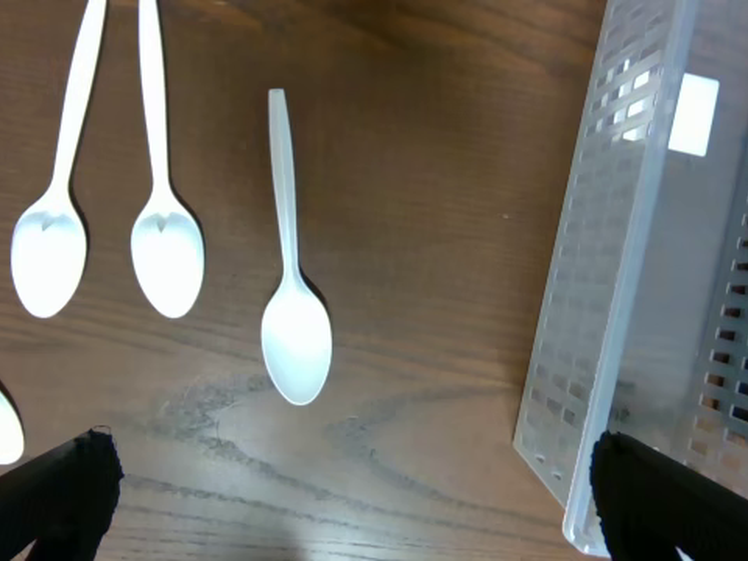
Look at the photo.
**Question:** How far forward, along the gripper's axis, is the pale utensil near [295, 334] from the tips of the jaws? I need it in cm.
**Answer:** ~16.7 cm.

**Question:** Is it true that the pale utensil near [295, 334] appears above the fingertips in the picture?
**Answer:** Yes.

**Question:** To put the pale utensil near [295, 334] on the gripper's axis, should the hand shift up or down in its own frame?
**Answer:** Down.

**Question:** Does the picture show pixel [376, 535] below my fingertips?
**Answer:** Yes.

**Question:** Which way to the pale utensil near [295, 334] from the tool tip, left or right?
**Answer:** Left.

